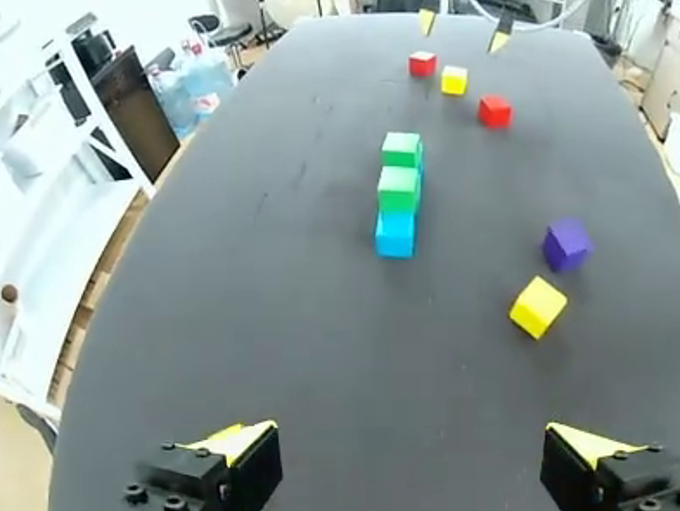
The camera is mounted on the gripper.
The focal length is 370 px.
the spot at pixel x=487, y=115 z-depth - 403 mm
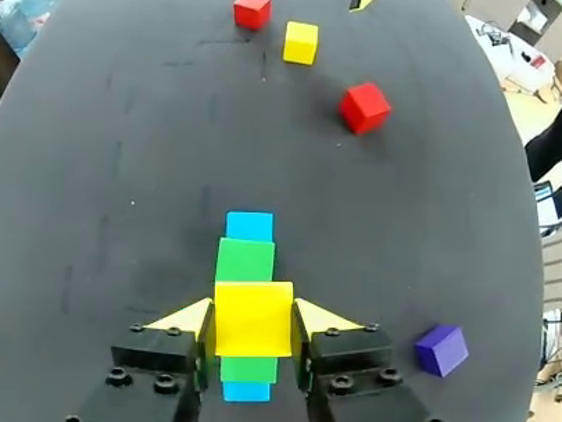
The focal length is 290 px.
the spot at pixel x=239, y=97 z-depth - 252 mm
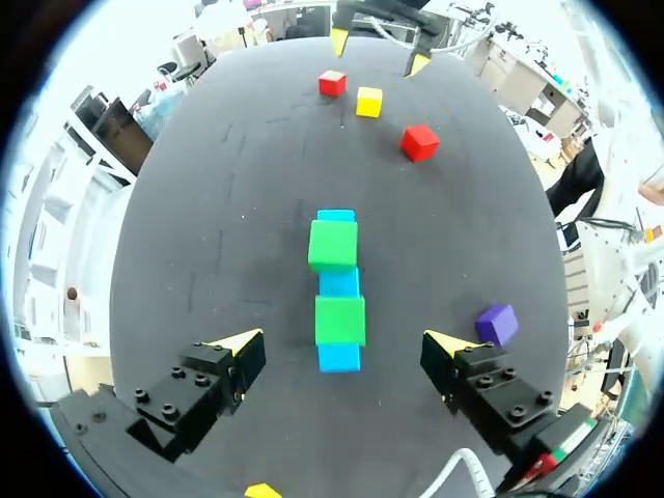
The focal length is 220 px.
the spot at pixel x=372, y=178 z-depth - 225 mm
